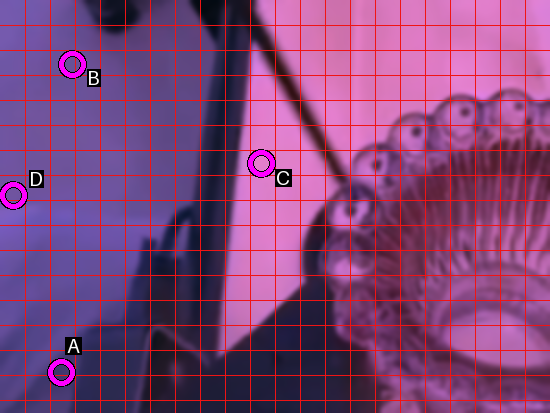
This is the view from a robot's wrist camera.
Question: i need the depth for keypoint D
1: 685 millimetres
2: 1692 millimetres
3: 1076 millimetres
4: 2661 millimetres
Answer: 2

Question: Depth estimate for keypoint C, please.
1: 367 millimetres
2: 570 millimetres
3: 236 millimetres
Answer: 1

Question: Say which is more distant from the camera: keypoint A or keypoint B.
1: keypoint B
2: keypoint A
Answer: 1

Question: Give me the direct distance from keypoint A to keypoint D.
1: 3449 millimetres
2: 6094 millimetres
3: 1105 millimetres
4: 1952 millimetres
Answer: 3

